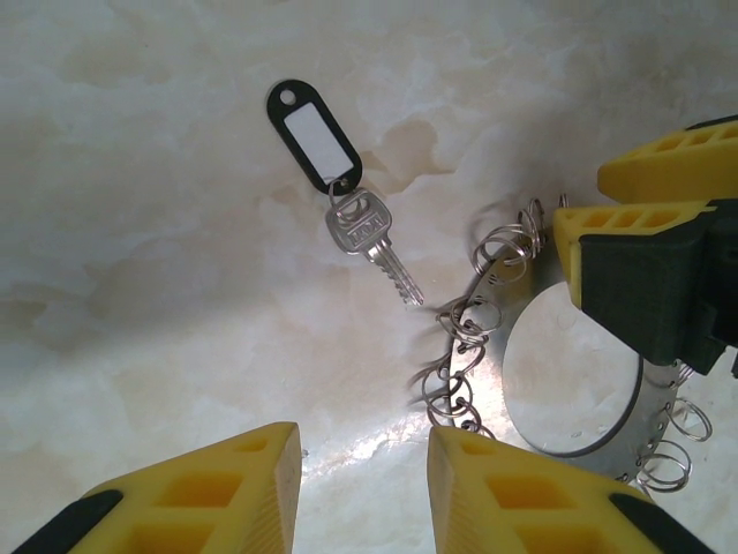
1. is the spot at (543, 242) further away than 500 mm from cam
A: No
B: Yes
A
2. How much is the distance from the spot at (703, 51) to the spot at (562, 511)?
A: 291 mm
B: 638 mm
A
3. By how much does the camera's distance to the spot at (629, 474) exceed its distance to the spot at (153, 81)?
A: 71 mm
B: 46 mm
A
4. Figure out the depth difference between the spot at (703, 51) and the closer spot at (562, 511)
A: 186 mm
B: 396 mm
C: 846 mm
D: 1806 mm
A
